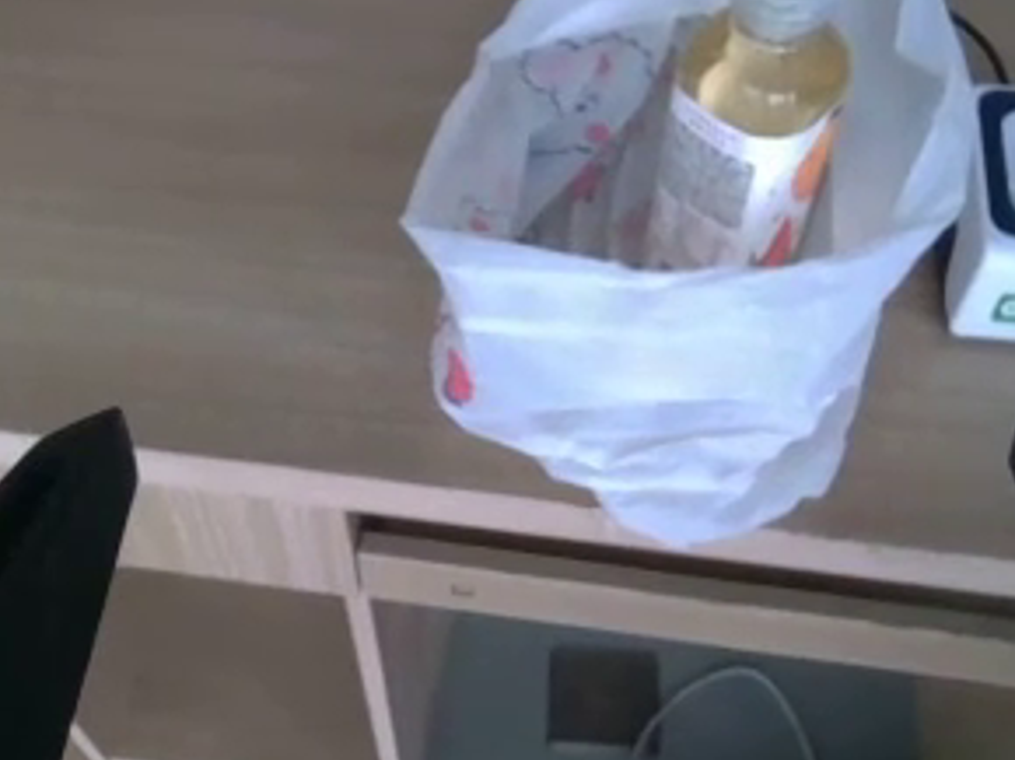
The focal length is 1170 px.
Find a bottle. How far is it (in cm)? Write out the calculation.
Location: (761, 78)
Edge pixels: (672, 88), (833, 124)
Size in pixels = sqrt((833 - 672)^2 + (124 - 88)^2) = 165 px
Actual size: about 6.6 cm
Distance from the camera = focal length * actual size / size in pixels = 1170 * 6.6 / 165 = 46.8 cm
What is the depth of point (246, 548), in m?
0.620
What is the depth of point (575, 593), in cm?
61.8
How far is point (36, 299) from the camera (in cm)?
57.4
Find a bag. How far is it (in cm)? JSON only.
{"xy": [666, 383], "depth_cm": 43.9}
